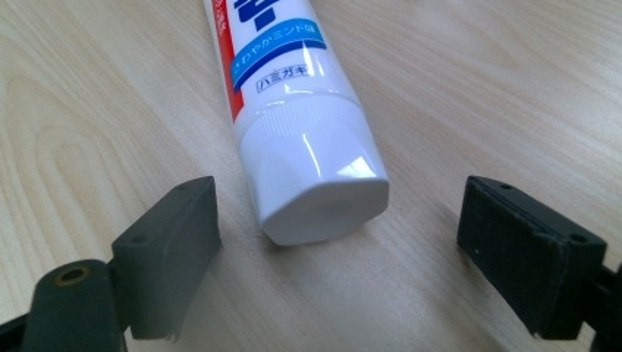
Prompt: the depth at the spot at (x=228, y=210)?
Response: Roughly 11.0 cm

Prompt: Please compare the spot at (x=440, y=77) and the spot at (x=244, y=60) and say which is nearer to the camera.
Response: The spot at (x=244, y=60)

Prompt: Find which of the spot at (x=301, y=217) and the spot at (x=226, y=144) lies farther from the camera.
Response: The spot at (x=226, y=144)

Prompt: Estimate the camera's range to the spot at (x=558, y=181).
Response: Roughly 11.3 cm

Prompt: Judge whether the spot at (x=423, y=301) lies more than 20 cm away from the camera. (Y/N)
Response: N

